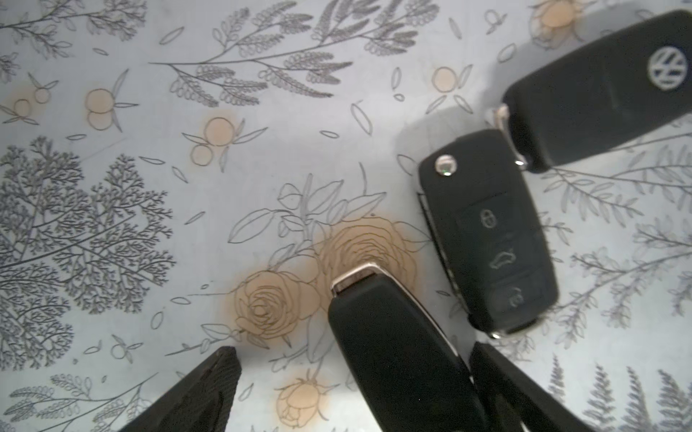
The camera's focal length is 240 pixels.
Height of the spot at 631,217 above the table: 0.0 inches
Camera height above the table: 3.8 inches
